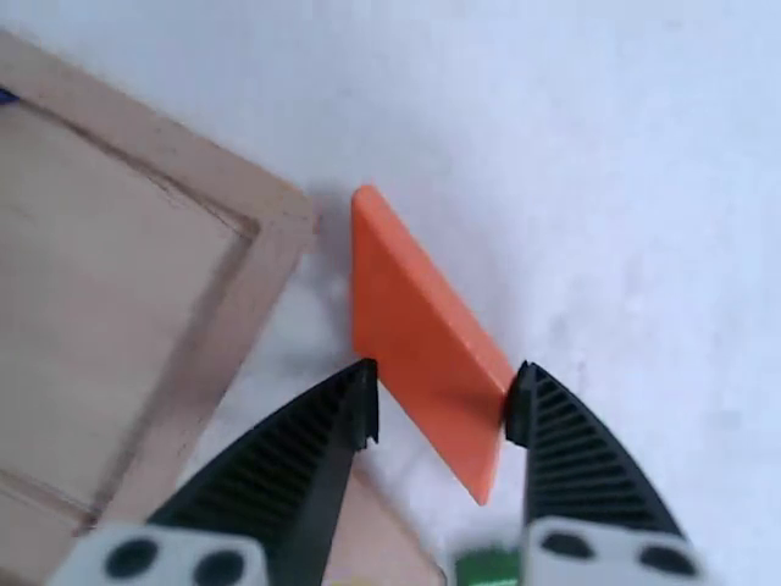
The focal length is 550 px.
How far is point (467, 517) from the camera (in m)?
0.133
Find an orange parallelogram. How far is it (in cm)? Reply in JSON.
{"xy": [443, 366], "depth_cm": 11.3}
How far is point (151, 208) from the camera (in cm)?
11.0
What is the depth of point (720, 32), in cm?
11.4
